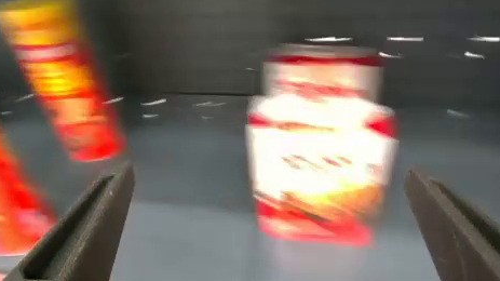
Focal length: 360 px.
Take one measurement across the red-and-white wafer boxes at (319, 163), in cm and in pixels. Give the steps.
True size ≈ 13.7 cm
Edge pixels: (315, 240), (324, 96)
Size in the image = √((324 − 315)² + (240 − 96)²) = 144 px
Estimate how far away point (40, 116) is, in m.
0.563
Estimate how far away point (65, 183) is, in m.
0.451
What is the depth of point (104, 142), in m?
0.465
